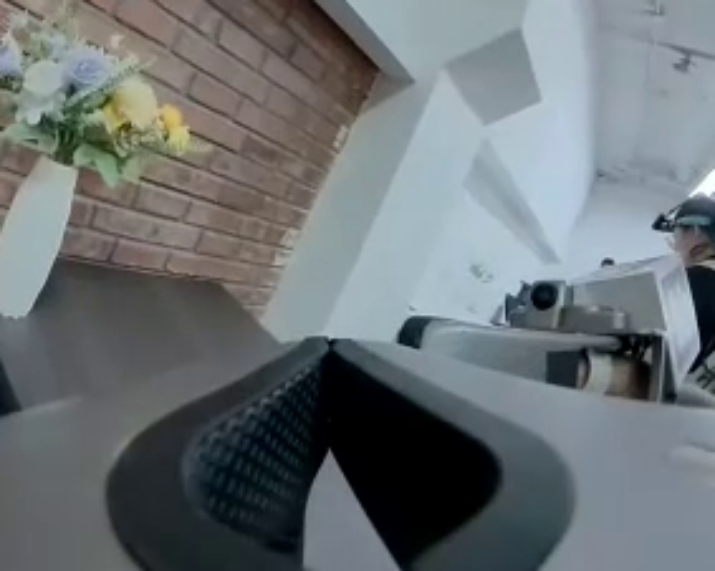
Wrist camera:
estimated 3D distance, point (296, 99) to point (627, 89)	3068 millimeters
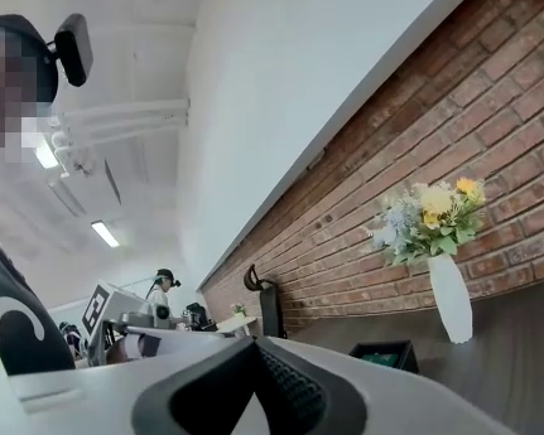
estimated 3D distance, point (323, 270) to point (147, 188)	3068 millimeters
